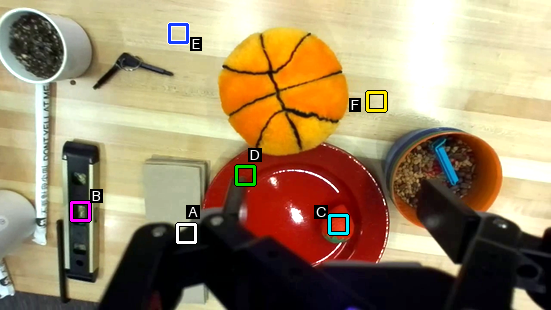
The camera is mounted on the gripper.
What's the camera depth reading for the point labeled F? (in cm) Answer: 40.0
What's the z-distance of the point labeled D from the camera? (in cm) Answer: 41.4
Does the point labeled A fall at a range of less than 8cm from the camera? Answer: no
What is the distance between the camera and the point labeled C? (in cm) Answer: 41.5
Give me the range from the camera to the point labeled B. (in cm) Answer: 44.6
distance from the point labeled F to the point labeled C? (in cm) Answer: 16.6
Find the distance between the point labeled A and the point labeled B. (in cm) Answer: 41.5
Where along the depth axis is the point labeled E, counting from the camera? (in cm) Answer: 38.4
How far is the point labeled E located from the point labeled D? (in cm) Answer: 19.3
